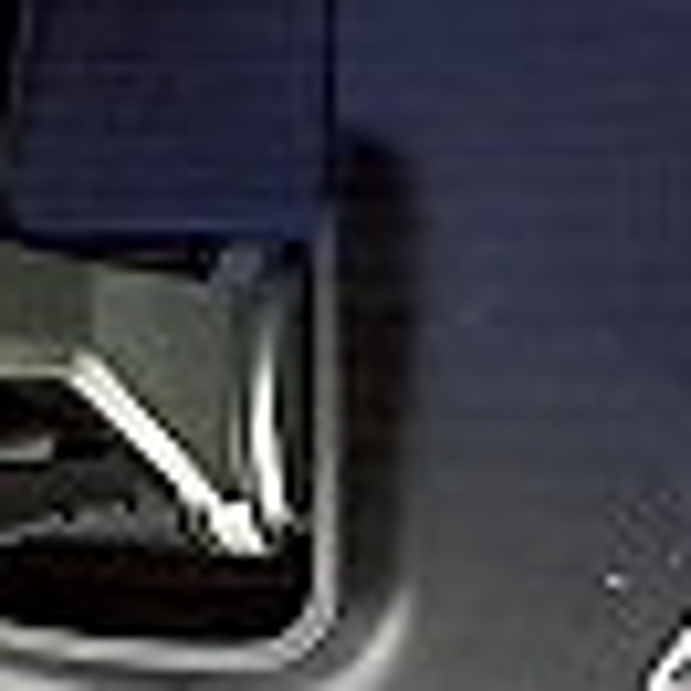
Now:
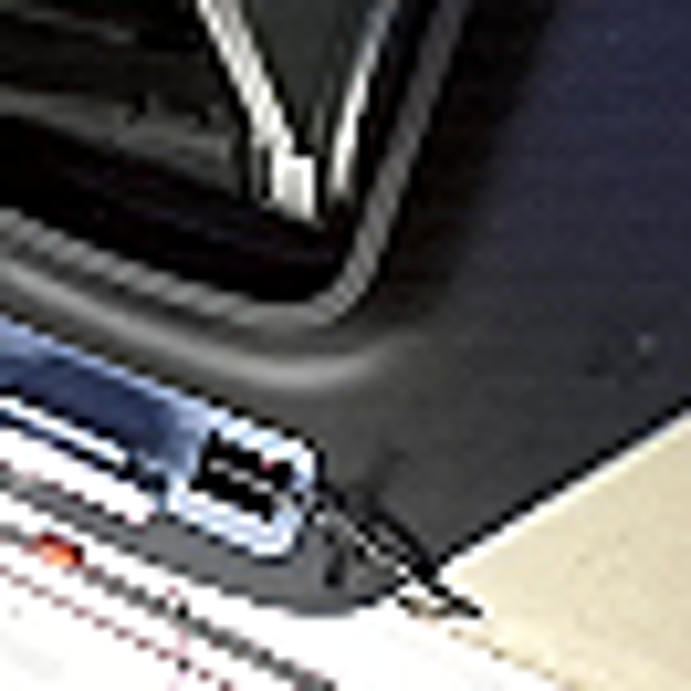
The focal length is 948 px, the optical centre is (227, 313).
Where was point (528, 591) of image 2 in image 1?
out of view
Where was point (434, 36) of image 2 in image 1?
[340, 386]
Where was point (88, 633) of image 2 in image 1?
out of view
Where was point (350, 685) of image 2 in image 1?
out of view
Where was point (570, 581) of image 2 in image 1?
out of view
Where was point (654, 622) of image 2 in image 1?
out of view
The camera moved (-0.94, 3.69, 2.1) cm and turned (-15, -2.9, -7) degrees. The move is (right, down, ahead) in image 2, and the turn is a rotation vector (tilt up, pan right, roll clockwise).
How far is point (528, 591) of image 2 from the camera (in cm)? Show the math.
In image 1: out of view, so can't triangulate
Depth by eye ≈ 73.6 cm
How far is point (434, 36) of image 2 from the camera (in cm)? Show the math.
In image 1: (340, 386)
Lens distortion: small
Without the rotation = (340, 386) rotated by (15, 2.9, 7) degrees = (396, 153)
Shift in y = 153 - 36 = 117 px
Pixels from centre = 153 - 313 = -160 px
Depth = (focal length * move down - pixels from centre * move ahead) / shift = (948 * 3.69 - (-160) * 2.1) / 117 = (3498.12 - (-336)) / 117 = 3834.12 / 117 = 32.8 cm
